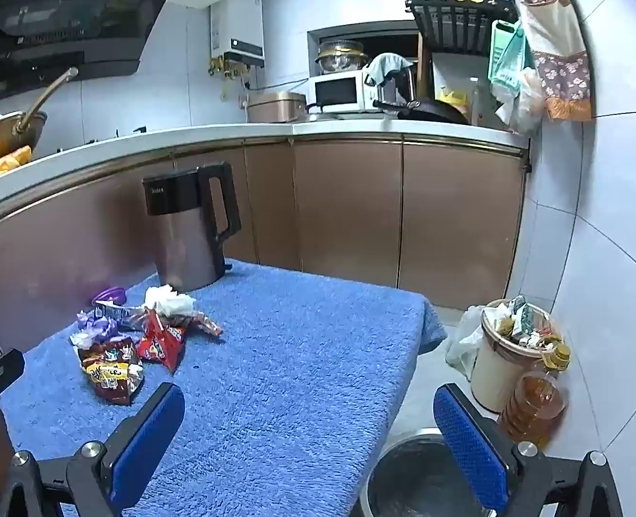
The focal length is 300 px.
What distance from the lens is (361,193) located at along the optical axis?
1120mm

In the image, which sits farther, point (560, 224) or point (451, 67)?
point (451, 67)

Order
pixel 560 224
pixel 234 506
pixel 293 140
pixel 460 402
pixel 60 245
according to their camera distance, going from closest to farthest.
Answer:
pixel 460 402, pixel 234 506, pixel 60 245, pixel 560 224, pixel 293 140

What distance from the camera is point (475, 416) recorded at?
0.254 ft

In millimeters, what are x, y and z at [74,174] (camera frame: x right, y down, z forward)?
(-481, -191, 433)

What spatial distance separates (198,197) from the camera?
53.1 centimetres

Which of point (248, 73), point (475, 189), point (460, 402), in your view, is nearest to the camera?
point (460, 402)

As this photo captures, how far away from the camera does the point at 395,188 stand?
1.05m

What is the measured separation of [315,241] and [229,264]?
692 mm

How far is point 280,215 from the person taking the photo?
1173 mm

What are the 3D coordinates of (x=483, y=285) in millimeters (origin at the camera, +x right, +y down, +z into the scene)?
(634, 82, 1015)

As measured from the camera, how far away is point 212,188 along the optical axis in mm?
598

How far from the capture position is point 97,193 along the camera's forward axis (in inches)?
19.39

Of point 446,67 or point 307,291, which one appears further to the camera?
point 446,67

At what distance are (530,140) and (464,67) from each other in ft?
2.45

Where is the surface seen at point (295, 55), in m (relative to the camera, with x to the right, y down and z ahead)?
(-0.123, -1.247, 1.505)

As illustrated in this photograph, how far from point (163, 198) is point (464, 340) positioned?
0.93 metres

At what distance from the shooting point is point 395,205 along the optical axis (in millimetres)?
1075

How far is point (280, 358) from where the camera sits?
1.185 ft

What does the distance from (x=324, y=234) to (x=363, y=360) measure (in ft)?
3.06

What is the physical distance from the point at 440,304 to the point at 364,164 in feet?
2.04

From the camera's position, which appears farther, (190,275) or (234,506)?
(190,275)

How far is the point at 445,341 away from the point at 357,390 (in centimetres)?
89.8
